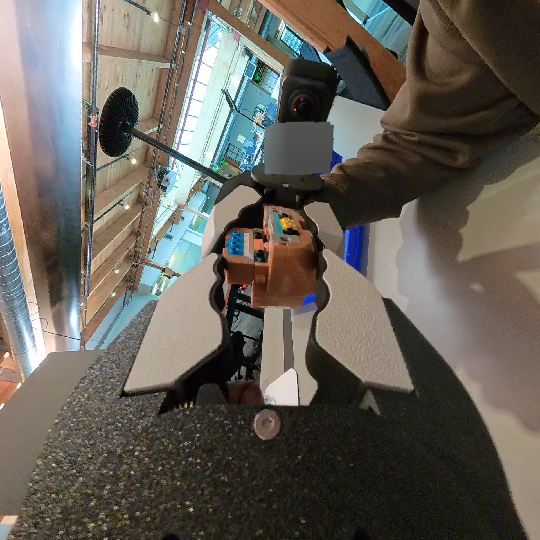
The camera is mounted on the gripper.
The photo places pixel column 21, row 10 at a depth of one hundred forty centimetres.
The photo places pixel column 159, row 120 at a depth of four hundred ninety-nine centimetres.
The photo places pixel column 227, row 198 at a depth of nineteen centimetres.
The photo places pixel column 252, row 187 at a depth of twenty-one centimetres.
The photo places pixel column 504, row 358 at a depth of twenty-three centimetres.
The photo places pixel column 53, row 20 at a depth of one hundred forty-four centimetres.
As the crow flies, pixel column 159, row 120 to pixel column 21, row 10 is four hundred six centimetres.
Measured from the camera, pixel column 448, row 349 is twenty-eight centimetres away.
